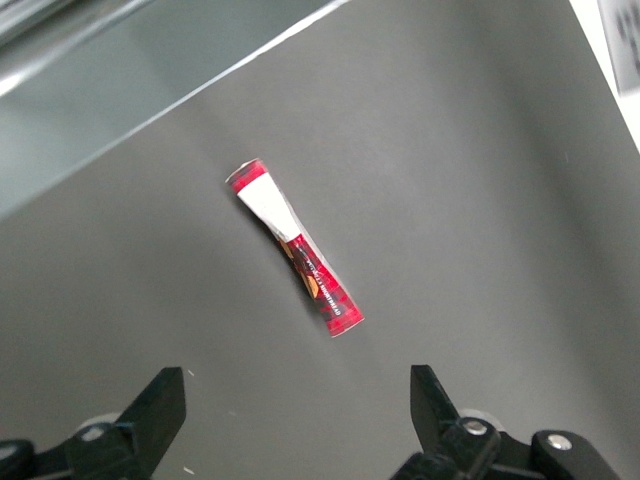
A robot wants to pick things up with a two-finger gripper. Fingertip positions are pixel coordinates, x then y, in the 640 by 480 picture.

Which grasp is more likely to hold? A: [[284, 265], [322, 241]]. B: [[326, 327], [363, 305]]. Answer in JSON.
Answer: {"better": "A", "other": "off_balance"}

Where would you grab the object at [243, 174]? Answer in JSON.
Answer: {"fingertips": [[281, 259], [317, 235]]}

